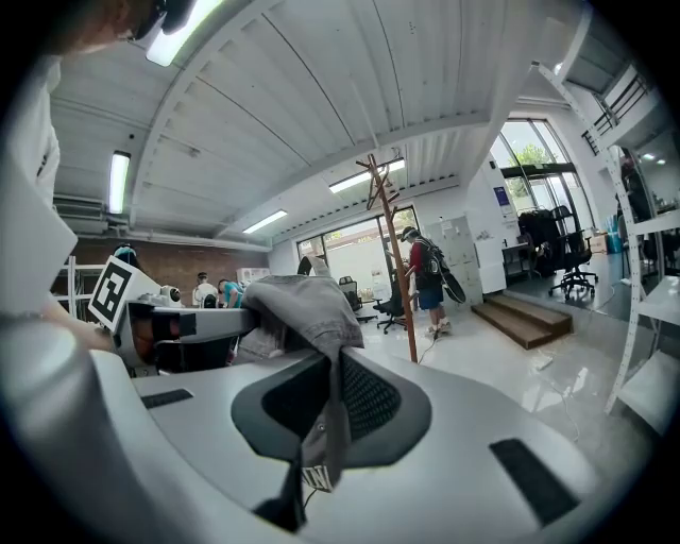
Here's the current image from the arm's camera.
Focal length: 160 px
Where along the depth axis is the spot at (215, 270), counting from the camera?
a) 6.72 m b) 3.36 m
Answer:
b
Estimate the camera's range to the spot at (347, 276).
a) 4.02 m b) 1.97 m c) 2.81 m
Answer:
a
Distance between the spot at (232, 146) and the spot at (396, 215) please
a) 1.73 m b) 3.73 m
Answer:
b
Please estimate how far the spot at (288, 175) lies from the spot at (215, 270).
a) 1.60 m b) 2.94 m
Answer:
b
